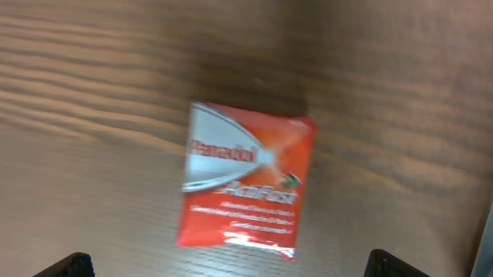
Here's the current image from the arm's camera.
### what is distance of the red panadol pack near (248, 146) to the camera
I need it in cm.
17.6 cm.

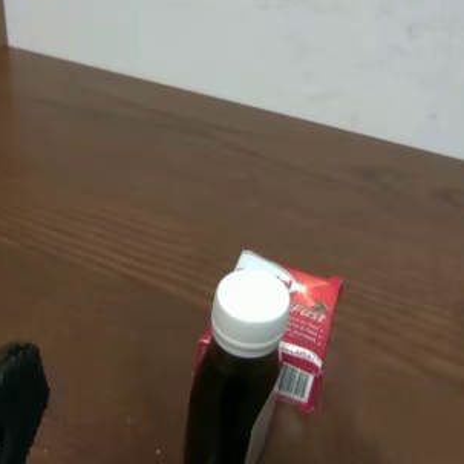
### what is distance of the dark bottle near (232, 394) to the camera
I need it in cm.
19.7 cm.

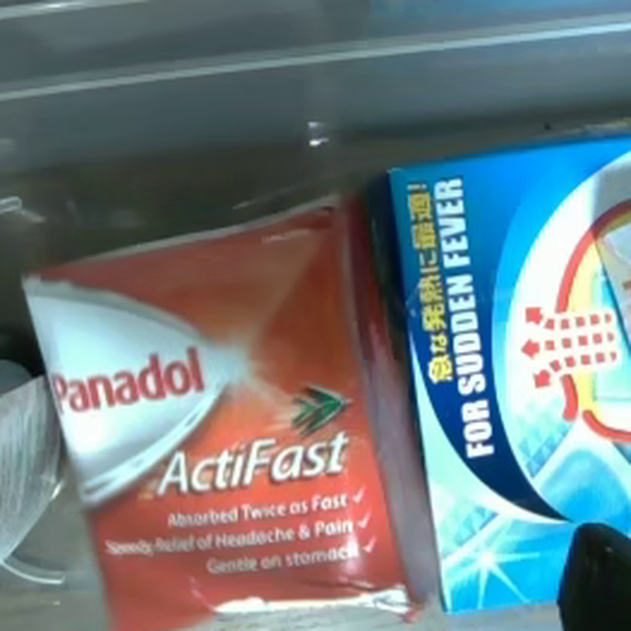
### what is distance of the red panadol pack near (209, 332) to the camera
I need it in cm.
16.1 cm.

